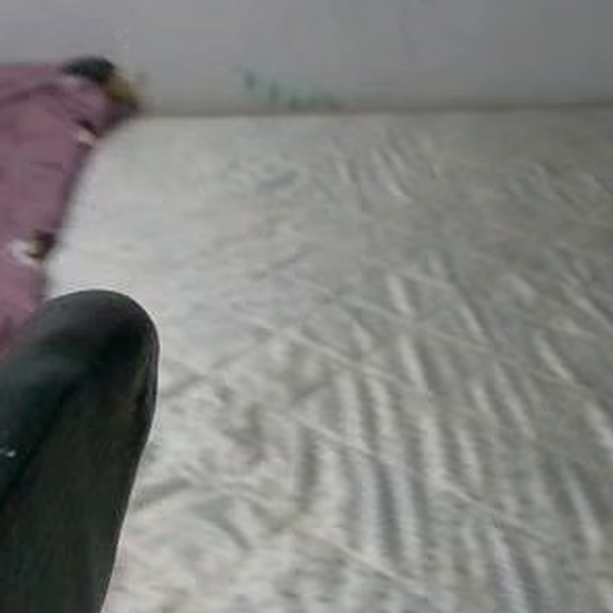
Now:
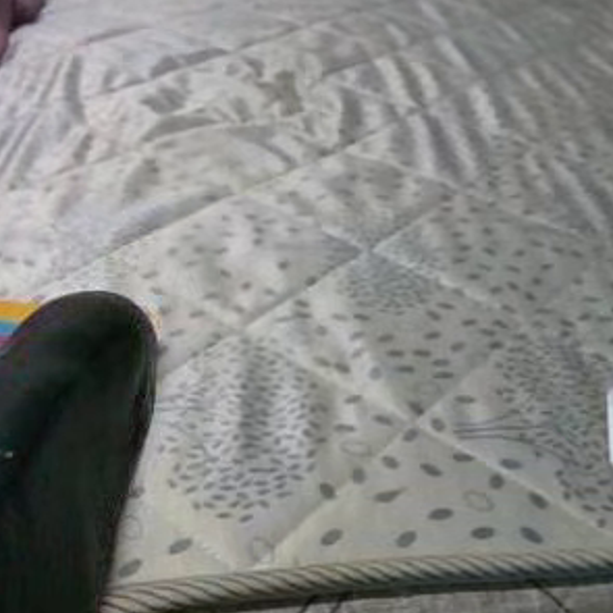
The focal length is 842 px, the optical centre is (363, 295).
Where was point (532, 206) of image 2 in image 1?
[464, 601]
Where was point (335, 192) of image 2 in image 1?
[279, 595]
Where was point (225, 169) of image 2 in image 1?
[185, 564]
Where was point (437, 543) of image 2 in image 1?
out of view
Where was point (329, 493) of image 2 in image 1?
out of view
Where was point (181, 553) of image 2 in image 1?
out of view
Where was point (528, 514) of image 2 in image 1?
out of view
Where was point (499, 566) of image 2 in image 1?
out of view
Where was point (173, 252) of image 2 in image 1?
out of view
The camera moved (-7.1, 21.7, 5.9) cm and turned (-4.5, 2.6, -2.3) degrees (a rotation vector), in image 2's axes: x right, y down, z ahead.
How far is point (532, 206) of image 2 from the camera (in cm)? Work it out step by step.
In image 1: (464, 601)
Lens distortion: small
With the camera's turn undone = (464, 601) rotated by (4.5, -2.6, 2.3) degrees = (413, 530)
Disparity in y = 530 - 206 = 324 px
Pixels from centre = 530 - 295 = 235 px
Depth = (focal length × move down - pixels from centre × move ahead) / disparity = (842 × 21.7 - 235 × 5.9) / 324 = (18271.4 - 1386.5) / 324 = 16884.9 / 324 = 52.1 cm
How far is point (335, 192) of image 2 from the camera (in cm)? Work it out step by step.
In image 1: (279, 595)
Lens distortion: small
With the camera's turn undone = (279, 595) rotated by (4.5, -2.6, 2.3) degrees = (232, 520)
Disparity in y = 520 - 192 = 328 px
Pixels from centre = 520 - 295 = 225 px
Depth = (focal length × move down - pixels from centre × move ahead) / disparity = (842 × 21.7 - 225 × 5.9) / 328 = (18271.4 - 1327.5) / 328 = 16943.9 / 328 = 51.7 cm
